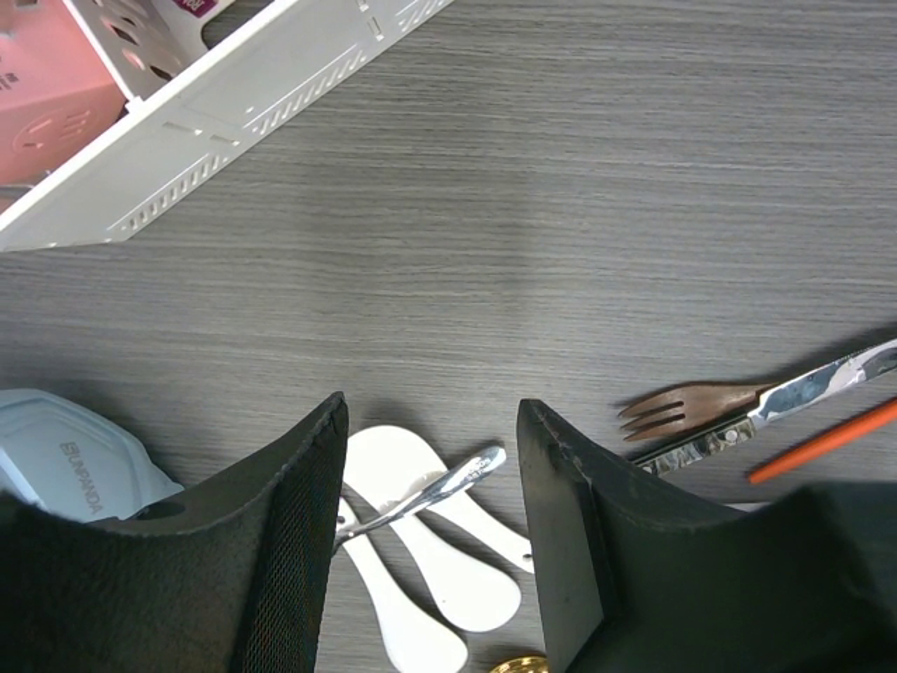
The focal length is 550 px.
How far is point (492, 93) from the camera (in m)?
0.255
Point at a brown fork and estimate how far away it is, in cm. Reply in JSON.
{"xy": [687, 407], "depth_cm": 28.1}
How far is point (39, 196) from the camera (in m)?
0.185
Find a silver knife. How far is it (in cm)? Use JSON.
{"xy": [858, 368], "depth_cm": 26.6}
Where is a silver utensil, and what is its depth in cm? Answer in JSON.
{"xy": [487, 461], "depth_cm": 28.7}
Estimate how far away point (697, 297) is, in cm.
27.3
